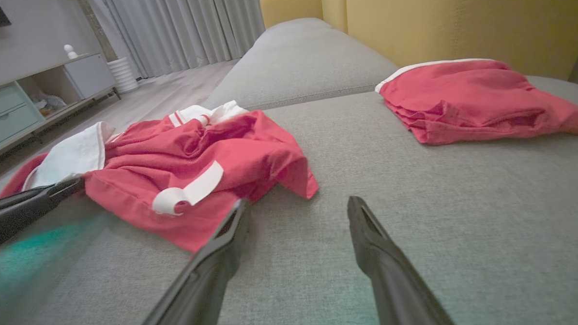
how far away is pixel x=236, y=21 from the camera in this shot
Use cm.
323.8 centimetres

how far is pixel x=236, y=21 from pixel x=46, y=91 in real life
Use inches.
86.0 inches

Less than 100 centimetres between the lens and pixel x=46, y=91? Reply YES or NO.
NO

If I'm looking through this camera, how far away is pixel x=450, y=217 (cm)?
15.9 centimetres

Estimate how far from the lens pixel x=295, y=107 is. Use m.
0.409 metres

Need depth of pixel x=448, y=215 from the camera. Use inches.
6.3 inches

